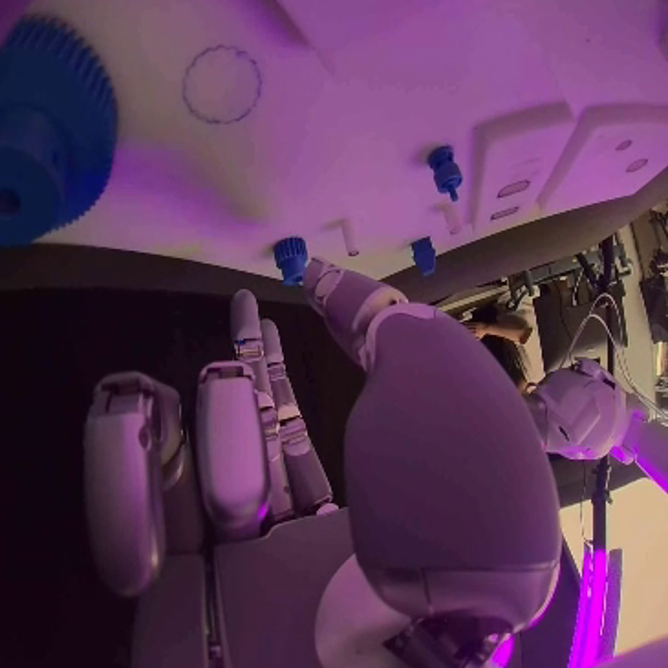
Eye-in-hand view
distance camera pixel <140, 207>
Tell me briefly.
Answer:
8.6 centimetres or so.
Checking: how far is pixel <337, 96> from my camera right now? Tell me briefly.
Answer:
It's roughly 7.4 centimetres from the lens.
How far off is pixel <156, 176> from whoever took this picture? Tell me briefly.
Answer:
It's about 7.7 centimetres away.
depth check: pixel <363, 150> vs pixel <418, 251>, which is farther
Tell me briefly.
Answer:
pixel <418, 251>
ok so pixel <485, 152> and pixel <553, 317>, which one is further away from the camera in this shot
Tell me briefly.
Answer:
pixel <553, 317>
